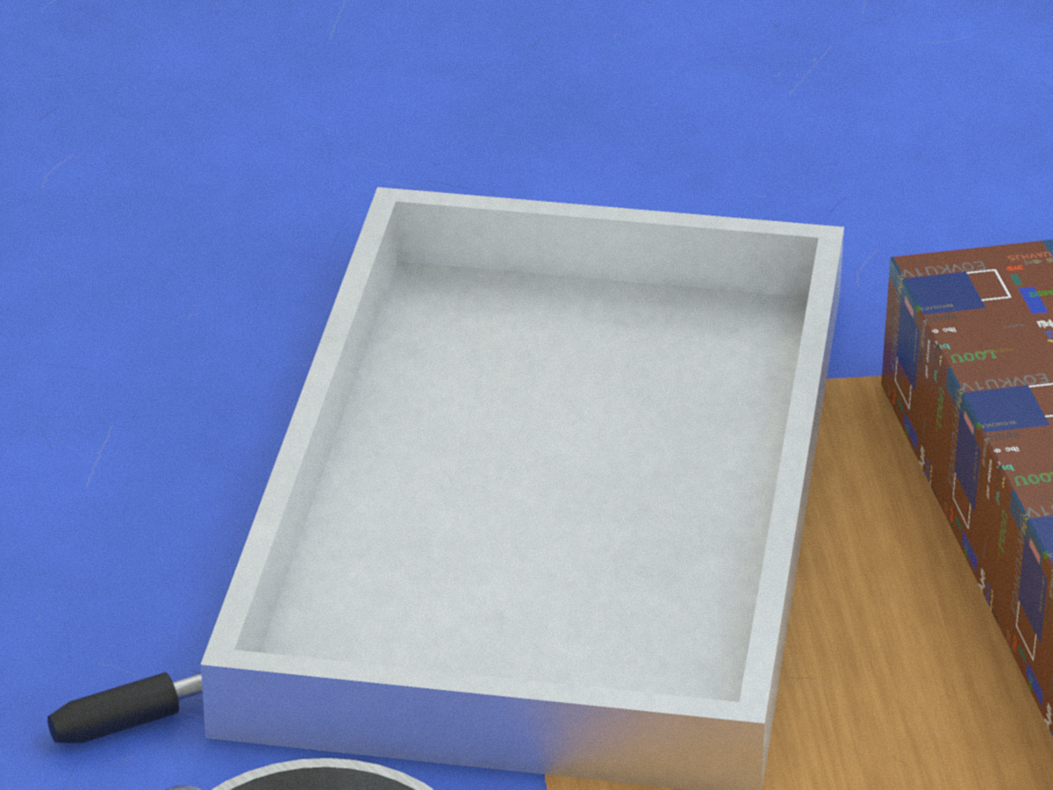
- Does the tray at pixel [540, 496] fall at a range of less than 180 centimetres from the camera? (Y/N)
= Y
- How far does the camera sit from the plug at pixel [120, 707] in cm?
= 98.8
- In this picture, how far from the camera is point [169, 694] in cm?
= 99.3
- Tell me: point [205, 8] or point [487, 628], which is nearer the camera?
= point [487, 628]
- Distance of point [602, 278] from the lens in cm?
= 118.0
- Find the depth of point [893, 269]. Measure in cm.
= 110.2
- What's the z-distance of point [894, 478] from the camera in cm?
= 109.3
